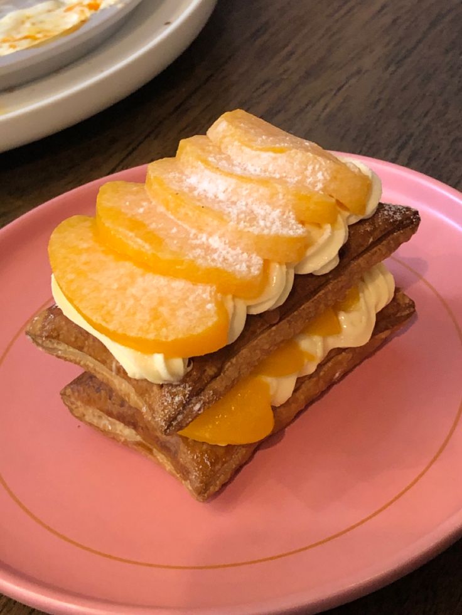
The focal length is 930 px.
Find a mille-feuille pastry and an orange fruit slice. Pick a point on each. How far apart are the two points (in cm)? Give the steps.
Mille-feuille pastry: at (222, 295), depth ≈ 27.3 cm
Orange fruit slice: at (134, 297), depth ≈ 27.2 cm
Gap in the image plane ≈ 2.6 cm
Depth gap = 27.3 − 27.2 = 0.1 cm
Total distance = √(gap in the image plane² + depth gap²) = √(2.6² + 0.1²) = 2.6 cm
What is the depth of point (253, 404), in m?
0.303
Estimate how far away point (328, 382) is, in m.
0.324
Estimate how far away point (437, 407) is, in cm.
30.7
